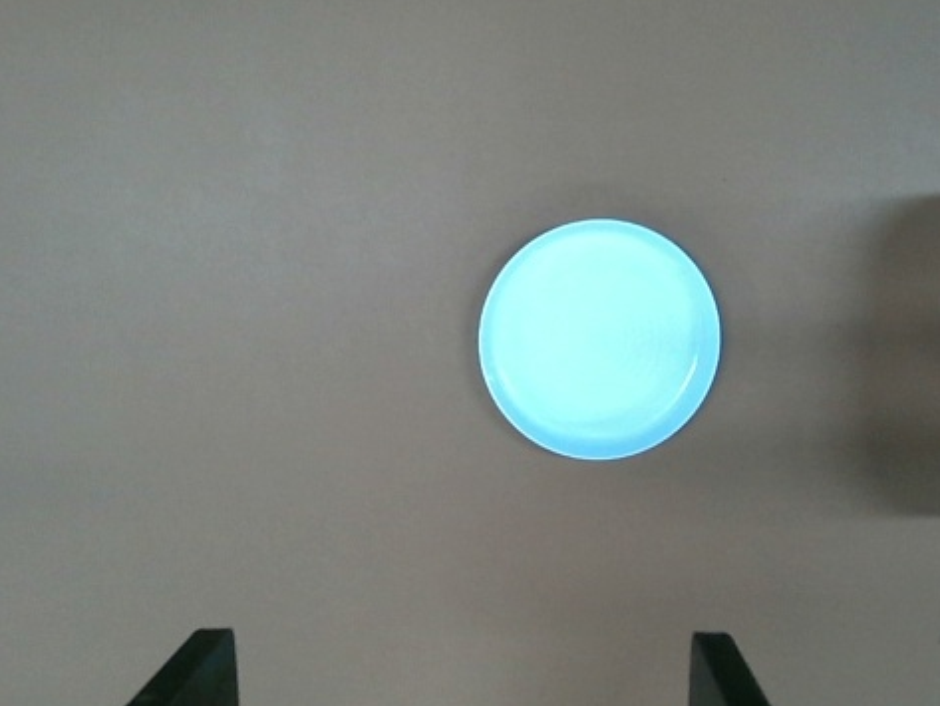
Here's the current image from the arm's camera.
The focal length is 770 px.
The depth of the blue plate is 24.0 inches.
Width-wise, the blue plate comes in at 7.4 inches.
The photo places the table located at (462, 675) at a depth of 25.9 inches.
